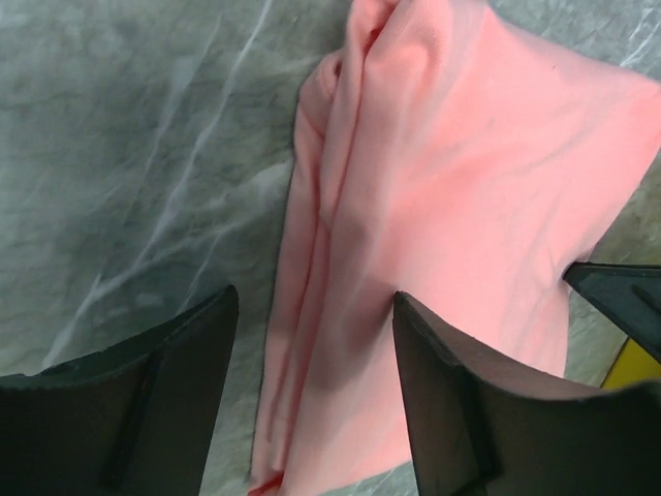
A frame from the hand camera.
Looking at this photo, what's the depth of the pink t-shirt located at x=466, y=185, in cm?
16.5
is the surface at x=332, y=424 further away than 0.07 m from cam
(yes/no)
Yes
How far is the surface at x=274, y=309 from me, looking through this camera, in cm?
16.4
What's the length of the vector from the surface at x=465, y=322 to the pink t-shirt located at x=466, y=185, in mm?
71
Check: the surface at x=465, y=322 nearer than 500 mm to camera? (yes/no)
Yes
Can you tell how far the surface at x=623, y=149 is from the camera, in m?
0.227
